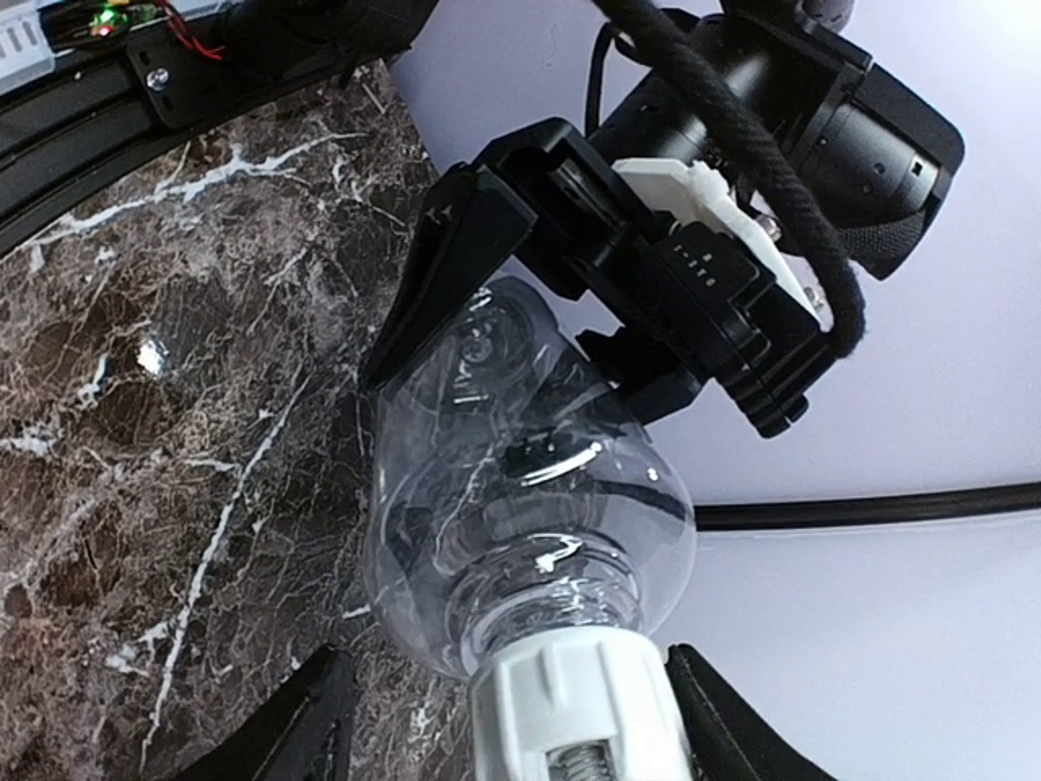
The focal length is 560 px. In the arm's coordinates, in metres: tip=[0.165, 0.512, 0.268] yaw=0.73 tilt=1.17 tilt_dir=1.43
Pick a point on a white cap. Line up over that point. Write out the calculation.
White cap: at (561, 690)
Spot straight below the gripper: (73, 542)
Gap right in the picture ~ -0.021 m (measured parallel to the ground, though from here the point appears right of the landing spot)
Gap up in the picture ~ 0.007 m (measured parallel to the ground, though from here the point appears below the landing spot)
Picture right, in the arm's axes = (cos(yaw), sin(yaw)) = (cos(0.73), sin(0.73)) = (0.745, 0.667)
Picture up, in the arm's axes = (-sin(yaw), cos(yaw)) = (-0.667, 0.745)
Move = gap right * picture right + gap up * picture up = -0.021 * (0.745, 0.667) + 0.007 * (-0.667, 0.745) = (-0.020, -0.009) m
Goal = tip + move = (0.165, 0.512) + (-0.020, -0.009) = (0.145, 0.503) m
Distance to move = sqrt((-0.020)**2 + (-0.009)**2) = 0.022 m
Lined up to begin with (within 0.02 m)? 0.022 >= 0.02, so no
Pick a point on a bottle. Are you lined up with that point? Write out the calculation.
Bottle: at (529, 545)
Spot straight below the gripper: (73, 542)
Gap right in the picture ~ -0.003 m
Gap up in the picture ~ 0.025 m
Picture right, in the arm's axes = (cos(yaw), sin(yaw)) = (cos(0.73), sin(0.73)) = (0.745, 0.667)
Picture up, in the arm's axes = (-sin(yaw), cos(yaw)) = (-0.667, 0.745)
Move = gap right * picture right + gap up * picture up = -0.003 * (0.745, 0.667) + 0.025 * (-0.667, 0.745) = (-0.019, 0.017) m
Goal = tip + move = (0.165, 0.512) + (-0.019, 0.017) = (0.146, 0.529) m
Distance to move = sqrt((-0.019)**2 + 0.017**2) = 0.025 m
Lined up (within 0.02 m)? 0.025 >= 0.02, so no
